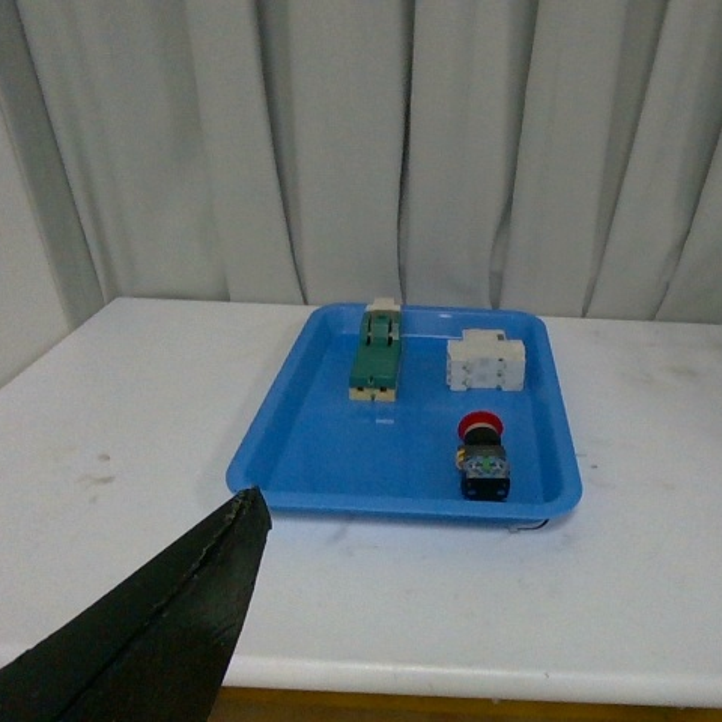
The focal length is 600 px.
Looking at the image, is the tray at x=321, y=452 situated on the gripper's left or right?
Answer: left
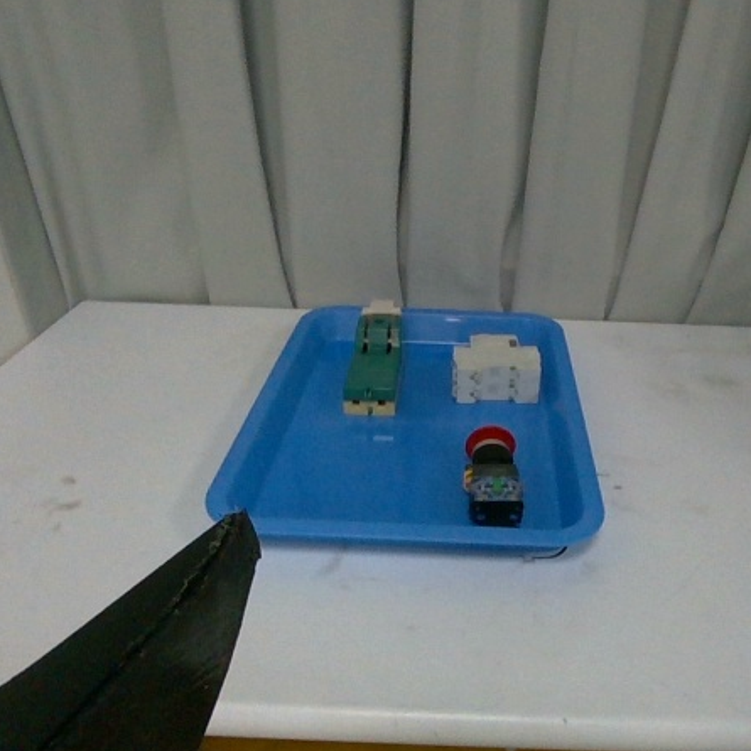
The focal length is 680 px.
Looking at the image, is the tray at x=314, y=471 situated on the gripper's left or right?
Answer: left
